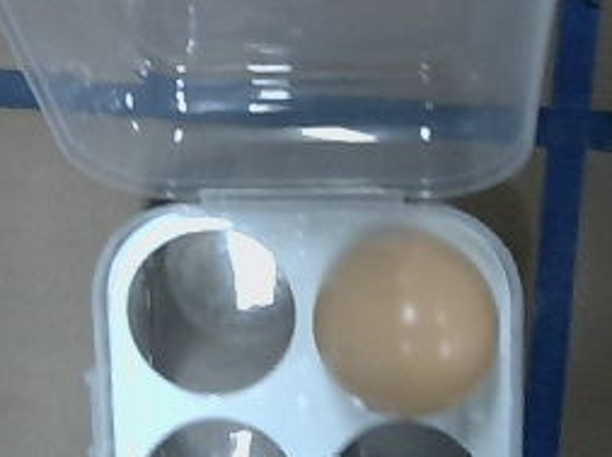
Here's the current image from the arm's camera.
Edge to edge, the brown egg spans 4.0 cm.
The depth of the brown egg is 23.7 cm.
